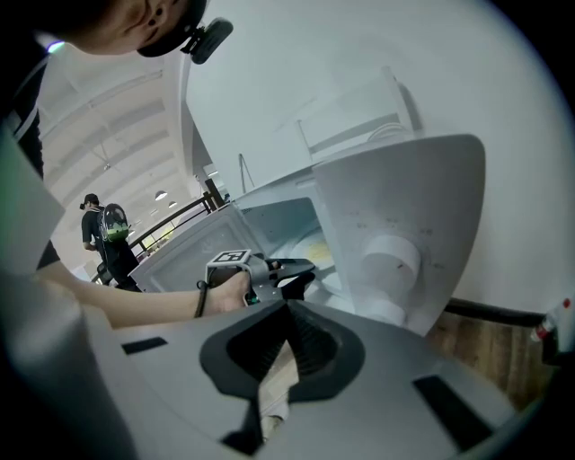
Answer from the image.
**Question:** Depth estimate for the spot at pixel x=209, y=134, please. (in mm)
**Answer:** Approximately 1016 mm.

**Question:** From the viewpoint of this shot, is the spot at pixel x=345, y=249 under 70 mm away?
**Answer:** Nope

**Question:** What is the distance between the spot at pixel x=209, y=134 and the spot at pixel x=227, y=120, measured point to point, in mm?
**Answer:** About 479 mm apart.

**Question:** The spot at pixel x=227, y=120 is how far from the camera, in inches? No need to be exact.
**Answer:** The depth is 28 in.

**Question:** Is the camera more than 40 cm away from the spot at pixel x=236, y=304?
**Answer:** Nope

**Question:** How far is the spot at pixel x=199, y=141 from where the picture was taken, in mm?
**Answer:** Approximately 2226 mm.

